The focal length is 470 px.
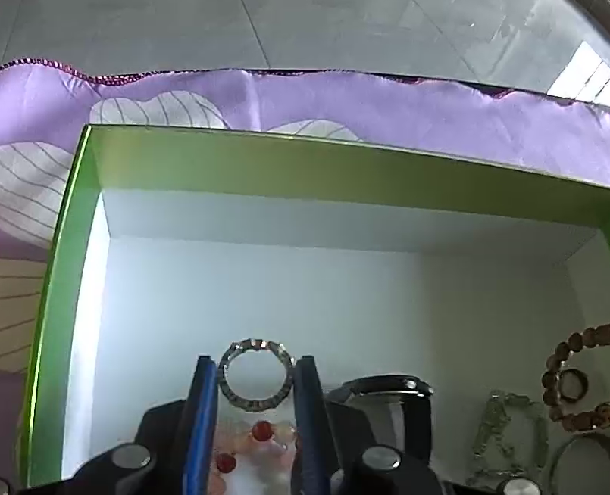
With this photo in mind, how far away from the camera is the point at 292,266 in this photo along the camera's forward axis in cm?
21.6

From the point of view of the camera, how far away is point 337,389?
176 millimetres

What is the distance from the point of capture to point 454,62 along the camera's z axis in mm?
1232

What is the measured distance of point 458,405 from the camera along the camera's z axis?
200 mm

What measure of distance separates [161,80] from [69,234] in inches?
6.62

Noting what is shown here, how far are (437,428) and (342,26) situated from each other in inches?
47.36

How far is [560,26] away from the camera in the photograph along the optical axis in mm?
1756

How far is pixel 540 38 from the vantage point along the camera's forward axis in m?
1.571

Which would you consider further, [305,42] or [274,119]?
[305,42]

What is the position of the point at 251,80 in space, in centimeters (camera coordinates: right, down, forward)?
(-3.2, -10.5, 27.9)

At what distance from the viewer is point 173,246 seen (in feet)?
0.675

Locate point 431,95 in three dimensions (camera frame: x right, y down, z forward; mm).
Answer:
(96, -113, 328)

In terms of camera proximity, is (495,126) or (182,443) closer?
(182,443)

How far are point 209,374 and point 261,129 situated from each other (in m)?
0.182

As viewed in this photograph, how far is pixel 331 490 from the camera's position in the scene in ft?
0.244

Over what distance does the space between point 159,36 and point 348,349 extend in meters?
1.016

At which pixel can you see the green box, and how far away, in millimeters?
(72, 254), 135 millimeters

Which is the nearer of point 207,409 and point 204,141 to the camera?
point 207,409

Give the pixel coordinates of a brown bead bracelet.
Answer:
(602, 368)
